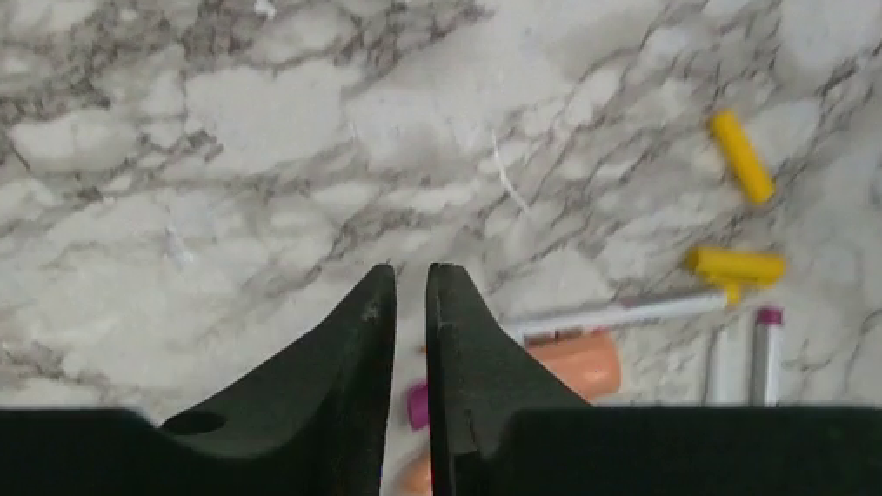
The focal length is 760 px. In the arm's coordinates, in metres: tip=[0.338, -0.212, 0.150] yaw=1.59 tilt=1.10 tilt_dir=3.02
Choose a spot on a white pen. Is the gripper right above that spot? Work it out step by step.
White pen: pixel (628, 312)
Spot straight below the gripper: (323, 311)
Error right in the image: about 0.119 m
Error up in the image: about 0.000 m
Image right, in the arm's axes = (cos(yaw), sin(yaw)) = (cos(1.59), sin(1.59)) = (-0.019, 1.000)
Image up, in the arm's axes = (-sin(yaw), cos(yaw)) = (-1.000, -0.019)
Move = error right * image right + error up * image up = 0.119 * (-0.019, 1.000) + 0.000 * (-1.000, -0.019) = (-0.002, 0.119) m
Target = tip + move = (0.338, -0.212) + (-0.002, 0.119) = (0.336, -0.093) m
Length of the move = sqrt((-0.002)^2 + 0.119^2) = 0.119 m
Lined up (within 0.02 m)? 0.119 >= 0.02, so no
